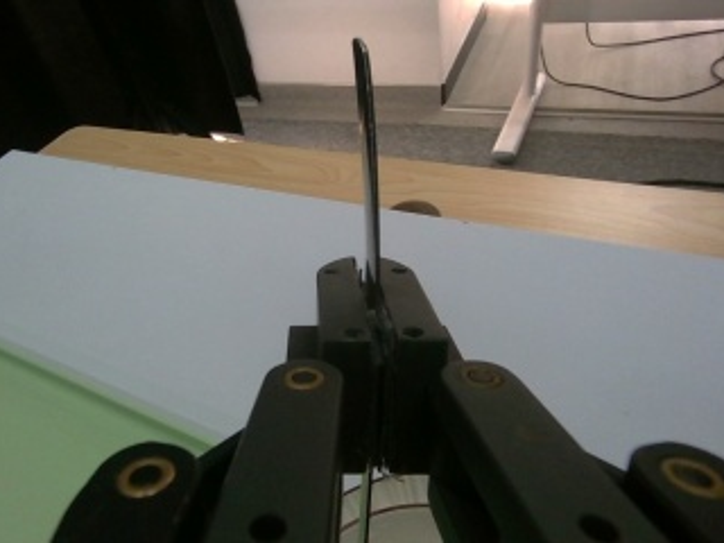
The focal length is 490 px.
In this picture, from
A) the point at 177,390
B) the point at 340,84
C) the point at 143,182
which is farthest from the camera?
the point at 340,84

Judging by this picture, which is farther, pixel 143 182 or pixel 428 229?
pixel 143 182

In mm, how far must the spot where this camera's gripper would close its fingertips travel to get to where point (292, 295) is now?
259

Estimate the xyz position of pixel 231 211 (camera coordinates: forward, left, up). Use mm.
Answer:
(448, 121, 56)

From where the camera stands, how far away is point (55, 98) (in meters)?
1.220

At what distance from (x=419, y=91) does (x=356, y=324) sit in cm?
173.4

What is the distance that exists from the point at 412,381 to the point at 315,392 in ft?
0.064

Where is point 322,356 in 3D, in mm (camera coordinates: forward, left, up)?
(80, 7, -14)

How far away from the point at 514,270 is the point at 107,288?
0.324 metres

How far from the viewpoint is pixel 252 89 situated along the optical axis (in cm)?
195.2

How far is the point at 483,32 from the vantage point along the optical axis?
79.05 inches

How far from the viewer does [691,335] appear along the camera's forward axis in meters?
0.300

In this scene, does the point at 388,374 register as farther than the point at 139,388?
No

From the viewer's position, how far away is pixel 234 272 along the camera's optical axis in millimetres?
392

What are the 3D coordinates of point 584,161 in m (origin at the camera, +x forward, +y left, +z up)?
(1.386, -0.601, 0.298)

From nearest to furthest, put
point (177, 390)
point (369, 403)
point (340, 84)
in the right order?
point (369, 403), point (177, 390), point (340, 84)

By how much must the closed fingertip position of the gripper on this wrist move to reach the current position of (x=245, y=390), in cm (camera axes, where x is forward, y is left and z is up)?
(20.2, 7.5, -7.1)

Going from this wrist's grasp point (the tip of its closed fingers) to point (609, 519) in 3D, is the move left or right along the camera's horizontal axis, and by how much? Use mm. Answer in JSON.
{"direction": "right", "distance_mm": 25}

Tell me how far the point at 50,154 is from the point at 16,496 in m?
0.509

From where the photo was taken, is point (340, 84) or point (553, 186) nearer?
point (553, 186)

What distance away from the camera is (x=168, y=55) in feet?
4.730

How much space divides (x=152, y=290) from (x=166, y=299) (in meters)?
0.019

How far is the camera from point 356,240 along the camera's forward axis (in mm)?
399

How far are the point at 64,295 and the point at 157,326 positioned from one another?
0.108 meters

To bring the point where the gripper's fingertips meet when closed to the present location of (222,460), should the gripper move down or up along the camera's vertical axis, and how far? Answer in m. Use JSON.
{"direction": "down", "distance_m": 0.019}

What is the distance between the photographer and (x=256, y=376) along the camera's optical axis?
321mm

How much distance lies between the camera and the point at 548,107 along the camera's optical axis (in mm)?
1543
